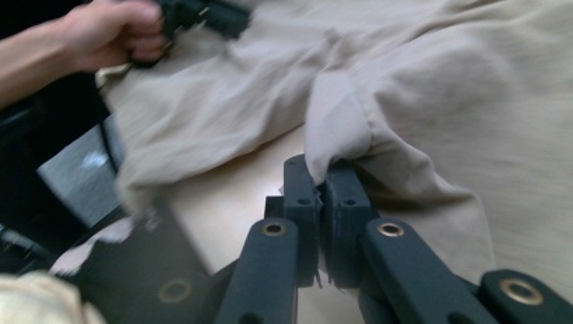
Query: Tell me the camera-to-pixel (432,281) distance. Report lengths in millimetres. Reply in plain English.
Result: About 55mm.
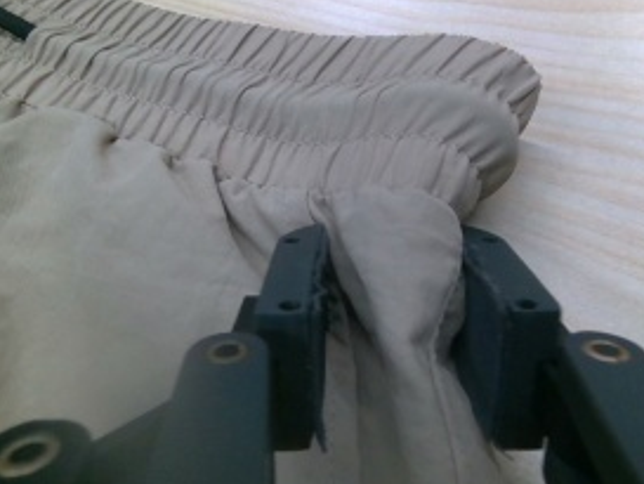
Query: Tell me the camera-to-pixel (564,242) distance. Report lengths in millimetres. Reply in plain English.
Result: About 130mm.
